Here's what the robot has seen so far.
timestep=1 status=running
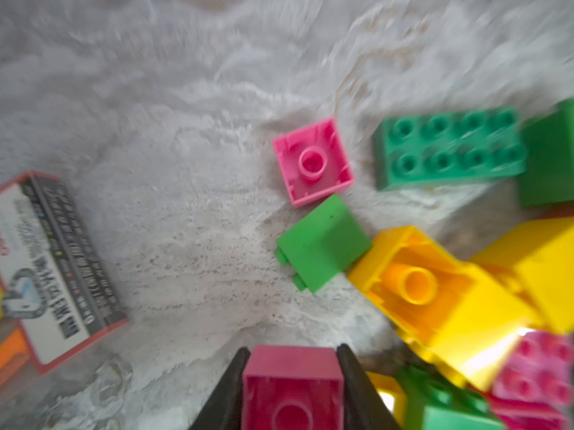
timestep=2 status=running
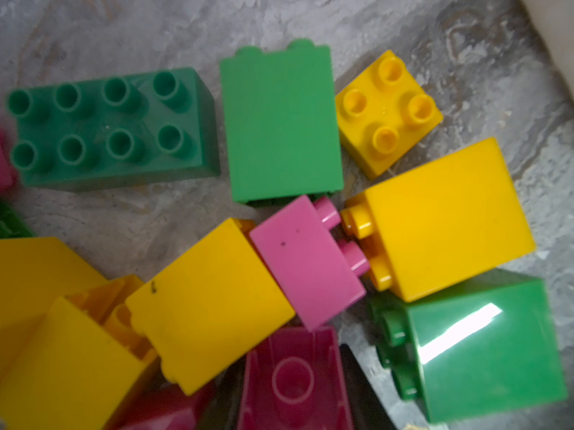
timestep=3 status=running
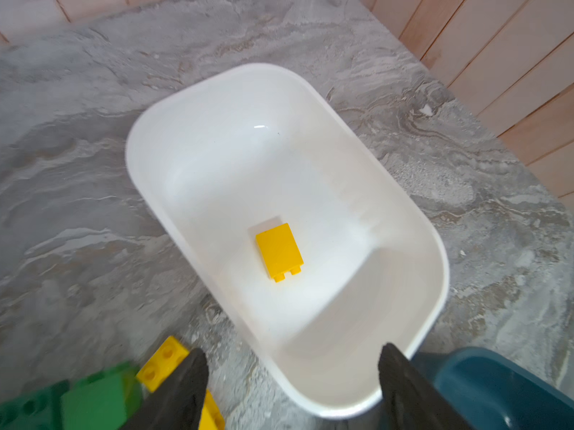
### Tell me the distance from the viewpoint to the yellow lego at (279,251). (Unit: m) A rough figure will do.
about 0.21 m

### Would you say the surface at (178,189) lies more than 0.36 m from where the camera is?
nope

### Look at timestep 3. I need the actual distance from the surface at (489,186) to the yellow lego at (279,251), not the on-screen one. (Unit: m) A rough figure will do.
about 0.31 m

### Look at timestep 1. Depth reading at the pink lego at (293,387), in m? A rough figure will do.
about 0.08 m

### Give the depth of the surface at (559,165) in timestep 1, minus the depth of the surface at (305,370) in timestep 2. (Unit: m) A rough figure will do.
0.03 m

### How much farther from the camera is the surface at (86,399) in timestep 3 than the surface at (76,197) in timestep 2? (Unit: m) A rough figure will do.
0.04 m

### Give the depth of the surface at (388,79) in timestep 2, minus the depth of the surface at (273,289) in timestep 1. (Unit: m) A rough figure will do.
-0.05 m

